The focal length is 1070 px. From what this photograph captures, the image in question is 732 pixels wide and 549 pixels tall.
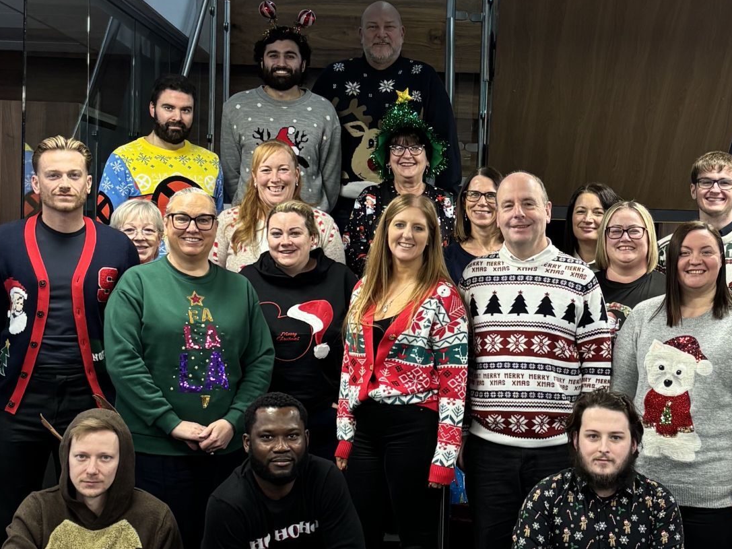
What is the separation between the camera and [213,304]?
3.32 meters

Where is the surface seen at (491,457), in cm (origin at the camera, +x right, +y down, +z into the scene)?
(38, 55, 316)

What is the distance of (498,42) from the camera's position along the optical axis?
19.2 feet

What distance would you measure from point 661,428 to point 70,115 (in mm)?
3112

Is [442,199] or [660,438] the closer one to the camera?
[660,438]

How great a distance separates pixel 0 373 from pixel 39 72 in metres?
1.84

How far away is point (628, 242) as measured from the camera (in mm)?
3440

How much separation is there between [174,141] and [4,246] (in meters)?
1.14

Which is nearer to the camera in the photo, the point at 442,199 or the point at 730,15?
the point at 442,199

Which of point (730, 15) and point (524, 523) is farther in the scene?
point (730, 15)

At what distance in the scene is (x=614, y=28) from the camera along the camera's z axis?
5.68m

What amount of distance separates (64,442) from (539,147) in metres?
3.98

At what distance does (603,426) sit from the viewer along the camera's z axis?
2.81m

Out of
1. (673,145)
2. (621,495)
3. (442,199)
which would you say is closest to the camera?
(621,495)

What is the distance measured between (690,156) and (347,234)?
2801 millimetres

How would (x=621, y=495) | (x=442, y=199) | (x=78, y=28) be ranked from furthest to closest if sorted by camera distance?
(x=78, y=28) → (x=442, y=199) → (x=621, y=495)

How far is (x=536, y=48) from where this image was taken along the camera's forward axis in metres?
5.84

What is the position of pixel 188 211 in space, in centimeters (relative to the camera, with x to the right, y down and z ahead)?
(-53, -19, 329)

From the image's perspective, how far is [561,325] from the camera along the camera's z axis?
3147 millimetres

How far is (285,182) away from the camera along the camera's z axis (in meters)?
3.85

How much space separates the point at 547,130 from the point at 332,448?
3.21 meters

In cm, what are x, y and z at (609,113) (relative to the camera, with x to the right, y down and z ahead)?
(140, -92, 607)

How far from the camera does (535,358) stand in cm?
313
